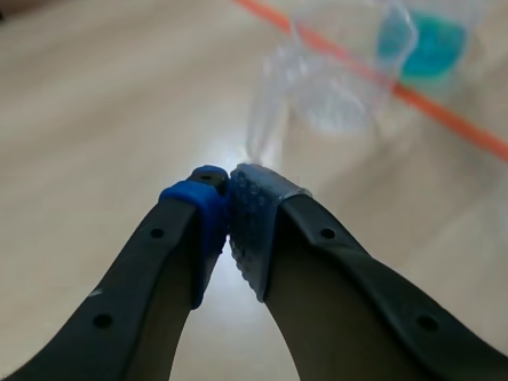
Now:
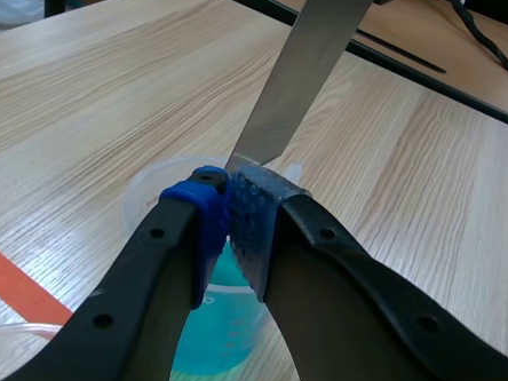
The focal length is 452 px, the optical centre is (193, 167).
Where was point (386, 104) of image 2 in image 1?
out of view
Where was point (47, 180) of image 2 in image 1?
[315, 2]
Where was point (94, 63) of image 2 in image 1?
out of view
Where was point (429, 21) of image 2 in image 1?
out of view
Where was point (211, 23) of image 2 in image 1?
out of view
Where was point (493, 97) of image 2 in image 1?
out of view
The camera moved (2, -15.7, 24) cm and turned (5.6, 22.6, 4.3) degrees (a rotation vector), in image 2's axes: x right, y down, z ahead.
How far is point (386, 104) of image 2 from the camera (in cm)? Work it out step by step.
In image 1: out of view, so can't triangulate
Estimated depth ≈ 53.5 cm
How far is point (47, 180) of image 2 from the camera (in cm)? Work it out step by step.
In image 1: (315, 2)
Lens distortion: small
Corrected for the turn = (315, 2) rotated by (-5.6, -22.6, -4.3) degrees = (122, 52)
Shift in y = 52 - 180 = -128 px
Pixels from centre = 52 - 167 = -115 px
Depth = (focal length · move down - pixels from centre · move ahead) / shift = (452 · (-15.7) - (-115) · 24) / (-128) = (-7096.4 - (-2760)) / (-128) = -4336.4 / (-128) = 33.9 cm
